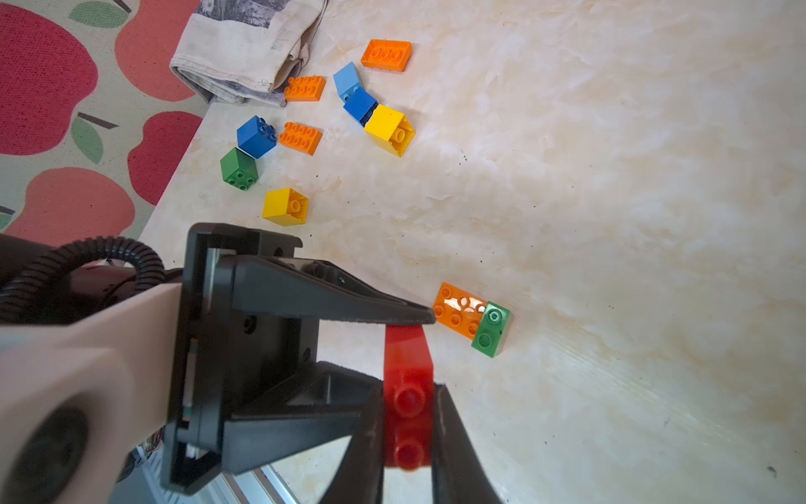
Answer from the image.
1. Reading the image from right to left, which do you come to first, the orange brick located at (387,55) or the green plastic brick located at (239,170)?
the orange brick
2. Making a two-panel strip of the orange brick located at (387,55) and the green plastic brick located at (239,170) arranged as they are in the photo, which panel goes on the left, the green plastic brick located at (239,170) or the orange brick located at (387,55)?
the green plastic brick
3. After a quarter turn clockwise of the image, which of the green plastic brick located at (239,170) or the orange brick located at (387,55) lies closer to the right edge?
the orange brick
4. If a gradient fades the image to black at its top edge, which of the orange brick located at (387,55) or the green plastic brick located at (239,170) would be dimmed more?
the orange brick
